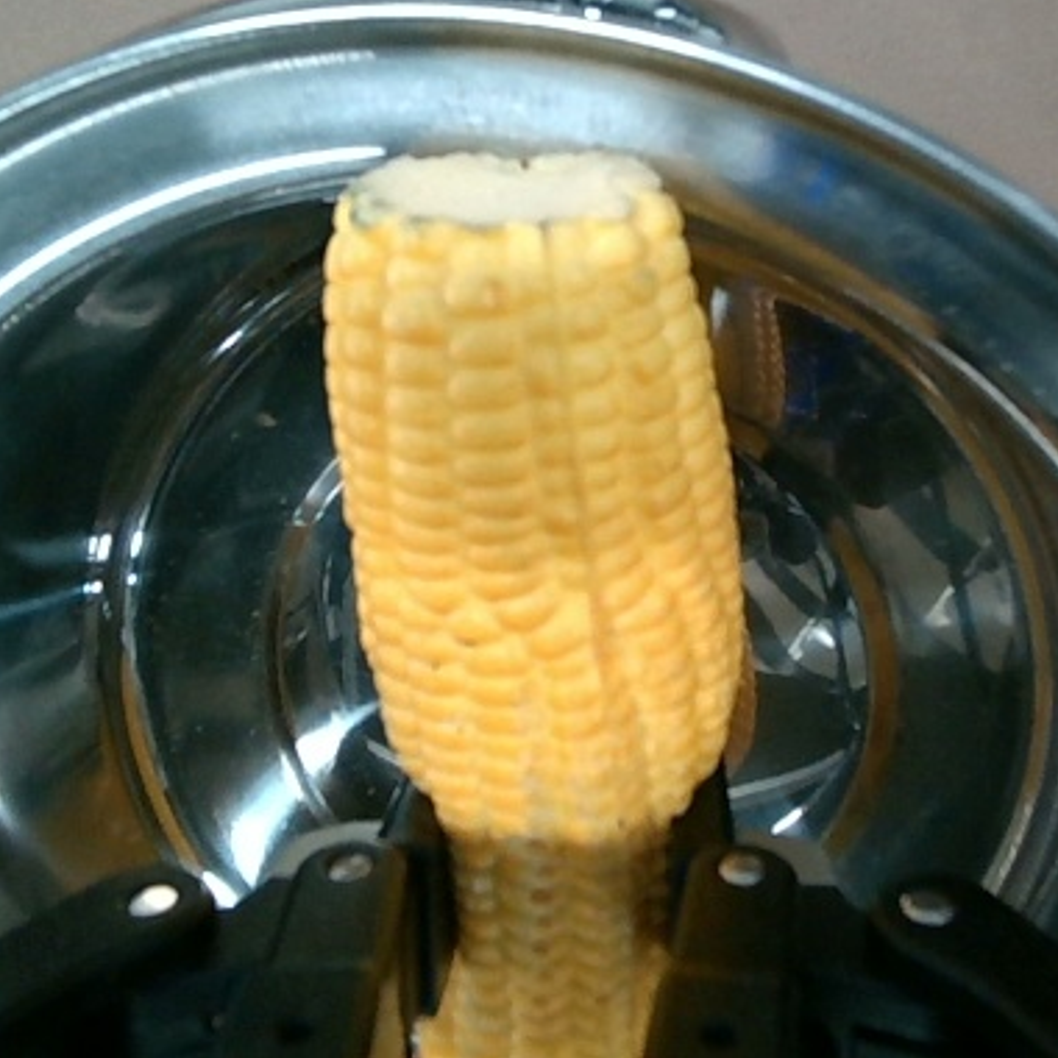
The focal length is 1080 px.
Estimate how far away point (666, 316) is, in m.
0.128
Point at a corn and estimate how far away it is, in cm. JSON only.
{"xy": [522, 391], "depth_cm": 12.1}
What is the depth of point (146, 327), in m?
0.186
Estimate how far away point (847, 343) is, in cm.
18.9
